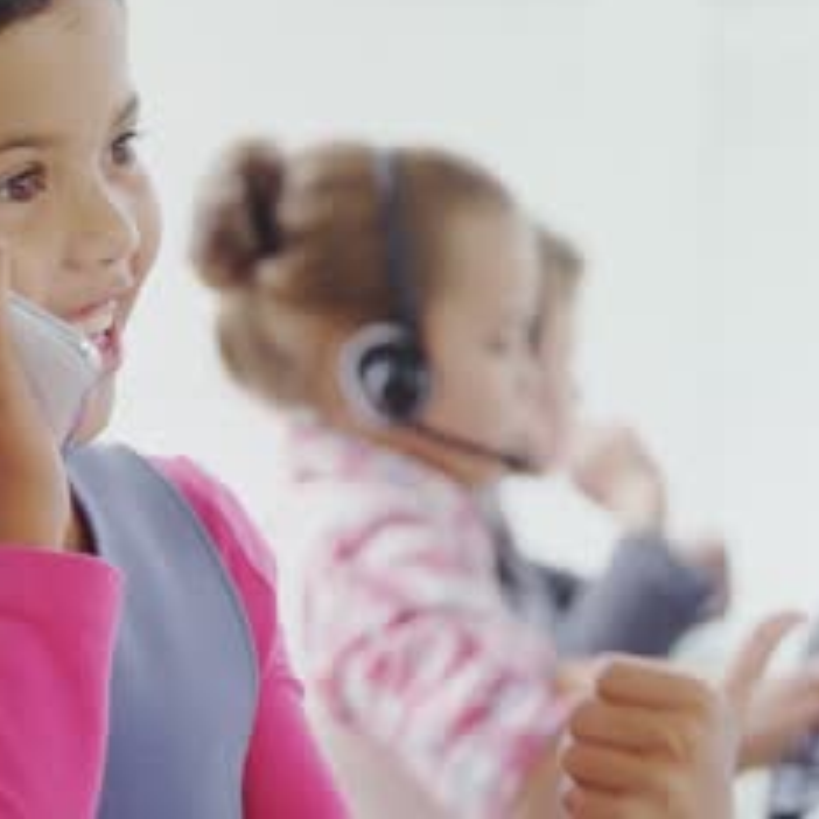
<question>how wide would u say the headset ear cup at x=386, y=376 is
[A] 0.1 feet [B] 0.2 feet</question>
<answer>[B] 0.2 feet</answer>
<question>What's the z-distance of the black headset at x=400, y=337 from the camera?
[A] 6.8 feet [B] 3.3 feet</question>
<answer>[A] 6.8 feet</answer>
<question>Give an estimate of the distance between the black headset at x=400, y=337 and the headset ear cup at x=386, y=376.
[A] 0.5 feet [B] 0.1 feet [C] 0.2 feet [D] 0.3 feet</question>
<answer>[B] 0.1 feet</answer>
